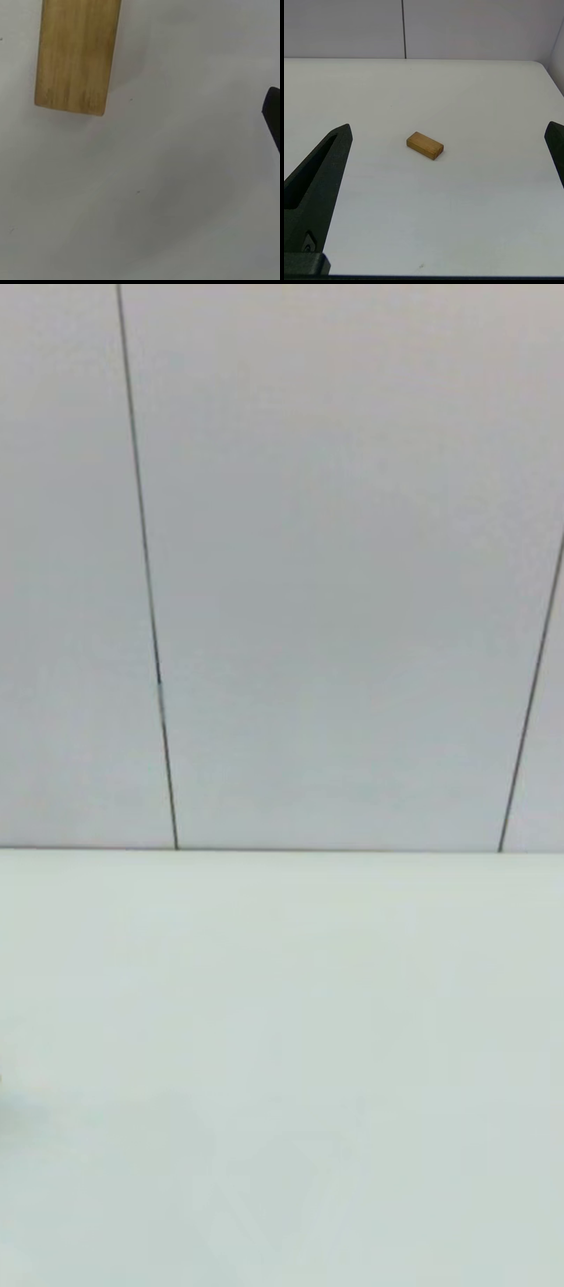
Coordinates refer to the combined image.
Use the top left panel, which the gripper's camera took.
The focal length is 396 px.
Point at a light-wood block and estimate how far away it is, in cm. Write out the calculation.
Pixel: (80, 35)
Endpoints: (40, 29), (114, 40)
Size in the image = sqrt((114 - 40)^2 + (40 - 29)^2) = 75 px
Actual size ≈ 2.9 cm
Distance = focal length * actual size / size in the image = 396 * 2.9 / 75 = 15.3 cm
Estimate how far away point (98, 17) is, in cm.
14.7
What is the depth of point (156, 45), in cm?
17.8
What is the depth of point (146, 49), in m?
0.18
